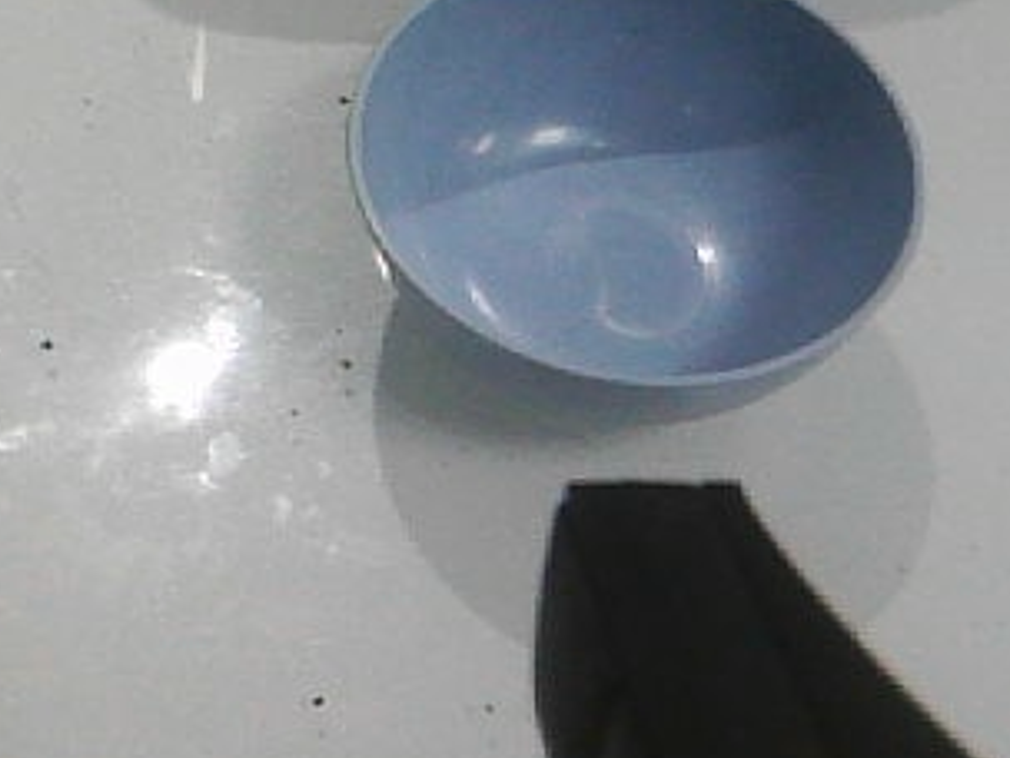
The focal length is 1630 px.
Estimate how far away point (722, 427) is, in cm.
40.8
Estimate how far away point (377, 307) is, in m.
0.43
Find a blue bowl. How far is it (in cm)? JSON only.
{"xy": [632, 161], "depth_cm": 45.0}
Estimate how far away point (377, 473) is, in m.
0.40
